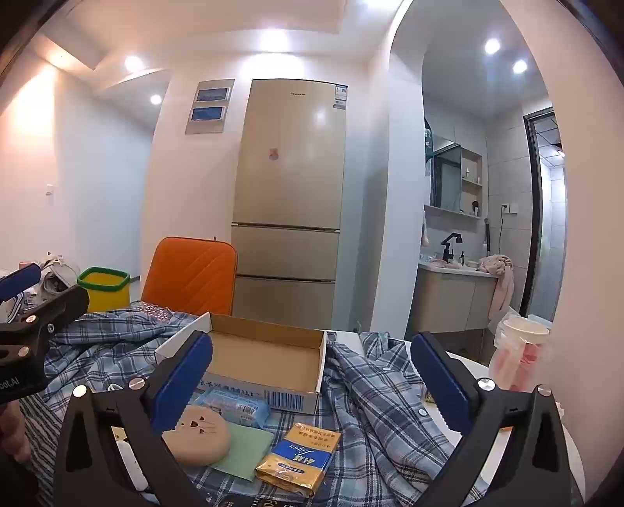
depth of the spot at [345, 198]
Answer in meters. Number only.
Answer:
1.63
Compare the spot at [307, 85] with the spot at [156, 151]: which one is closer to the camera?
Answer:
spot at [307, 85]
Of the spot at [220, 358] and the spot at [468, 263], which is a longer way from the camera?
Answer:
spot at [468, 263]
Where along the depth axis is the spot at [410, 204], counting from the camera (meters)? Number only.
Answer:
1.22
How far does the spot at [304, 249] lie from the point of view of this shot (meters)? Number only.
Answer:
1.14
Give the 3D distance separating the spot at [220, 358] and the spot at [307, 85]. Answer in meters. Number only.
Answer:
1.29
